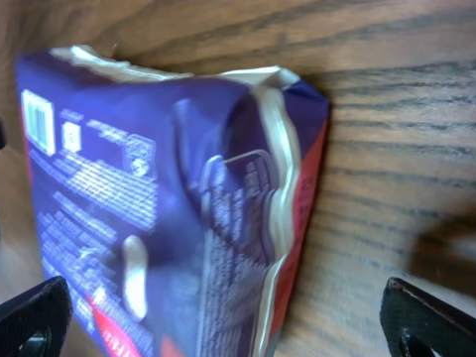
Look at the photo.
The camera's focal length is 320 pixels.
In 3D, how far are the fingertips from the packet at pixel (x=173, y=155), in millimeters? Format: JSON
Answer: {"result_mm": 44}
